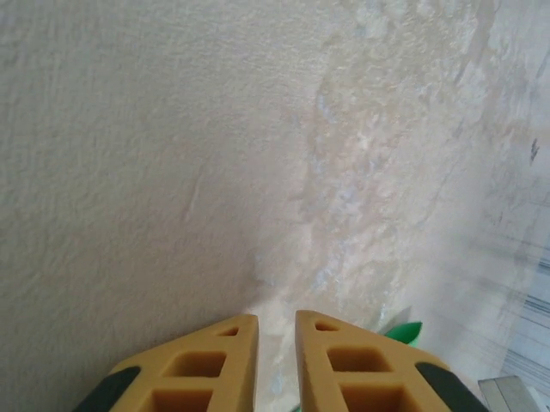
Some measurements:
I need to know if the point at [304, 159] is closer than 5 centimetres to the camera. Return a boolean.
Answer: False
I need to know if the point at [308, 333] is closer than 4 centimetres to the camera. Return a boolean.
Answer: False
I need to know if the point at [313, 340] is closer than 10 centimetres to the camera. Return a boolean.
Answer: True
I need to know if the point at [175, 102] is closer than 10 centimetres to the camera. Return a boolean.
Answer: True
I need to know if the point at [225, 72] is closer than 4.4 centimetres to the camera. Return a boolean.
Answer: False
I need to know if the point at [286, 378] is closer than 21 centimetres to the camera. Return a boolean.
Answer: True
